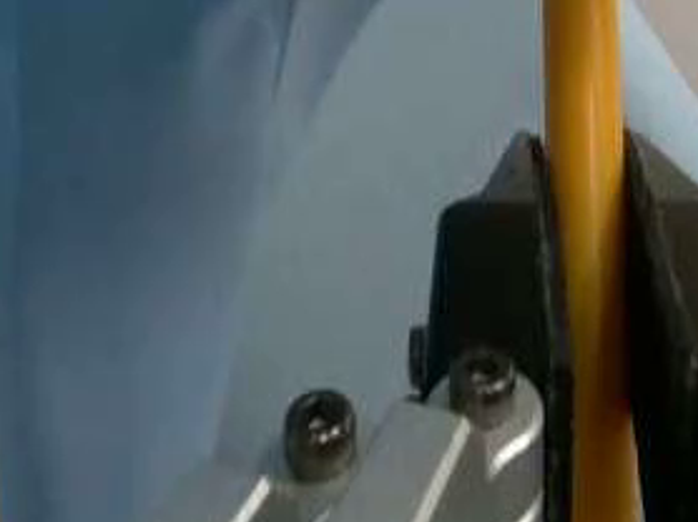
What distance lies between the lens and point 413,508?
0.227ft

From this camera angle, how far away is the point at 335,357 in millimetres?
569

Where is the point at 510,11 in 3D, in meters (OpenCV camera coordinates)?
(0.108, -0.125, 0.528)

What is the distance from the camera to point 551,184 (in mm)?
117

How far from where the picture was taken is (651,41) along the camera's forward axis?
0.527m

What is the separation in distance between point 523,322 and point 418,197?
459 millimetres

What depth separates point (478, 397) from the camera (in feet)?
0.271

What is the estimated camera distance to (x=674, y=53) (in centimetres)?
61.8

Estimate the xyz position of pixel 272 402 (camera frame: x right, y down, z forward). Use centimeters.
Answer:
(-5.0, 7.3, 58.4)

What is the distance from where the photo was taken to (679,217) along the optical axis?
0.100 metres

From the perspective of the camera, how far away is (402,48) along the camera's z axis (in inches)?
21.97

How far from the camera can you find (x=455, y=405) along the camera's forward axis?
0.084 m

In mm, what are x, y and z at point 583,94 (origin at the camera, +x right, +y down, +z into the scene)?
(34, -18, 114)

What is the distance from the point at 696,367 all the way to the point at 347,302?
48.6 centimetres
